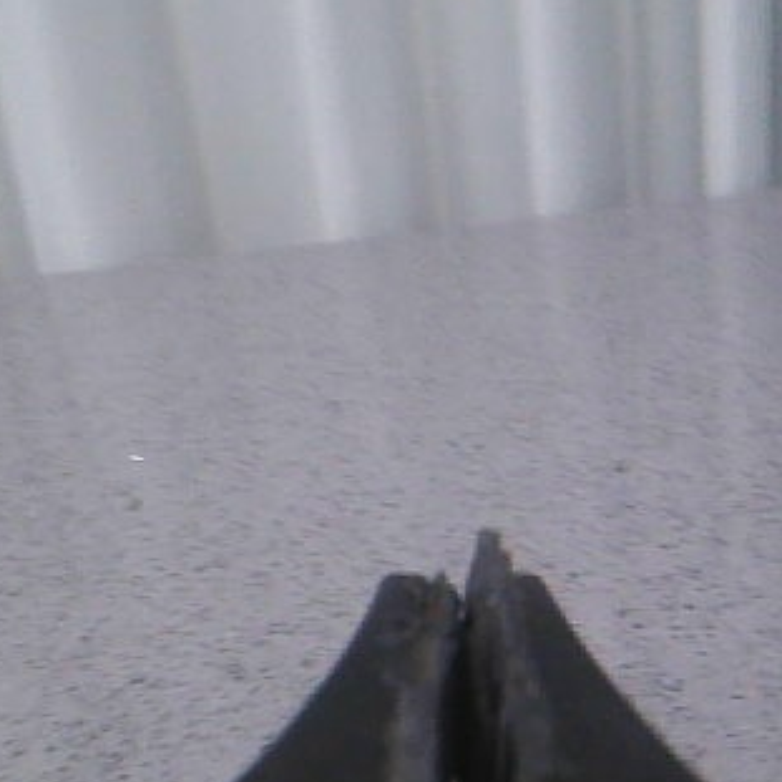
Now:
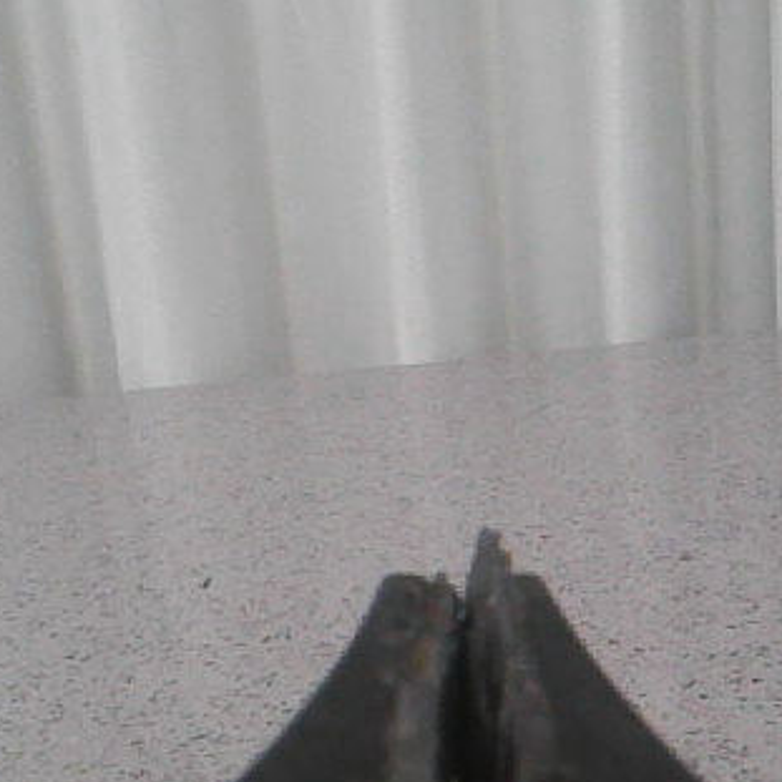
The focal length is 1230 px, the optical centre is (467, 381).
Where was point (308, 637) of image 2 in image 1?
[242, 565]
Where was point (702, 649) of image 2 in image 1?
[638, 572]
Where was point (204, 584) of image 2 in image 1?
[133, 506]
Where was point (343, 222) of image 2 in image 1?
[260, 93]
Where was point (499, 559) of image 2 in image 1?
on the gripper
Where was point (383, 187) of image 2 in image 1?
[301, 55]
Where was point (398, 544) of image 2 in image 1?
[330, 456]
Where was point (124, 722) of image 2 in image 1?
[59, 667]
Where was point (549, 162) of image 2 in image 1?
[475, 26]
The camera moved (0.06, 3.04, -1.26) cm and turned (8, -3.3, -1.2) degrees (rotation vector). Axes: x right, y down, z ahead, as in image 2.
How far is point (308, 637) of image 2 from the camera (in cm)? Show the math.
Match in image 1: (242, 565)
Lens distortion: small
With the camera's turn undone = (242, 565) rotated by (-8, 3.3, 1.2) degrees = (303, 739)
Disparity in y = 739 - 637 = 102 px
Pixels from centre = 739 - 381 = 358 px
Depth = (focal length * move down - pixels from centre * move ahead) / disparity = (1230 * 3.04 - 358 * (-1.26)) / 102 = (3739.2 - (-451.08)) / 102 = 4190.28 / 102 = 41.1 cm
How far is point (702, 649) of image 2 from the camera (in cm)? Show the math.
Match in image 1: (638, 572)
Lens distortion: small
With the camera's turn undone = (638, 572) rotated by (-8, 3.3, 1.2) degrees = (712, 760)
Disparity in y = 760 - 649 = 111 px
Pixels from centre = 760 - 381 = 379 px
Depth = (focal length * move down - pixels from centre * move ahead) / disparity = (1230 * 3.04 - 379 * (-1.26)) / 111 = (3739.2 - (-477.54)) / 111 = 4216.74 / 111 = 38.0 cm
